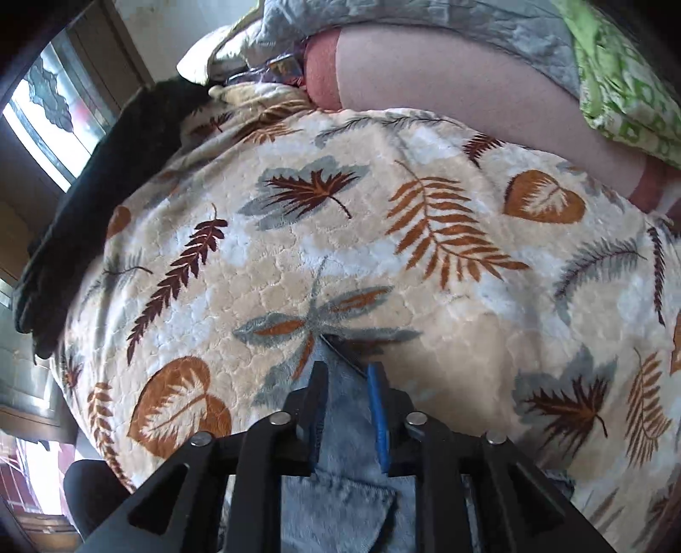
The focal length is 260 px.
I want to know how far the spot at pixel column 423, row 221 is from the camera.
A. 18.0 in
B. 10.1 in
B. 10.1 in
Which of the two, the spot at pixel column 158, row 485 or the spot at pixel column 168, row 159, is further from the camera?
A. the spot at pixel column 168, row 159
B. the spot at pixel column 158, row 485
A. the spot at pixel column 168, row 159
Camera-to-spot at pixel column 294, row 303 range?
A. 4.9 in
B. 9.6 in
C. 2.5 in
B. 9.6 in
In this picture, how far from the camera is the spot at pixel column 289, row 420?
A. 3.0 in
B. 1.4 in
A. 3.0 in
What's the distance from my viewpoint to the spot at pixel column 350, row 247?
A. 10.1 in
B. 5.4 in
A. 10.1 in
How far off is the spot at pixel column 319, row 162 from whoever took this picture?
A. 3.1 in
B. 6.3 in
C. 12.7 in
C. 12.7 in
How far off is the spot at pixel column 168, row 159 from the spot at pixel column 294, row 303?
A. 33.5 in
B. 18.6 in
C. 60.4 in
B. 18.6 in
